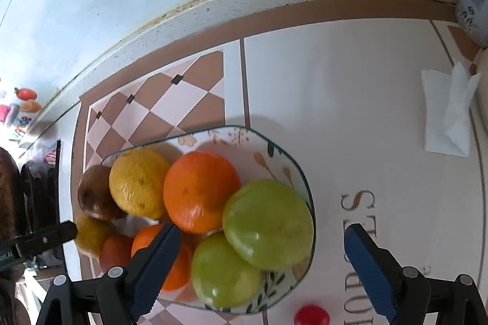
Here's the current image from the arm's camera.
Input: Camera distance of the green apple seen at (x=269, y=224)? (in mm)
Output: It's 117 mm away.
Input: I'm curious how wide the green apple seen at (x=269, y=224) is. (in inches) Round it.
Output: 2 in wide.
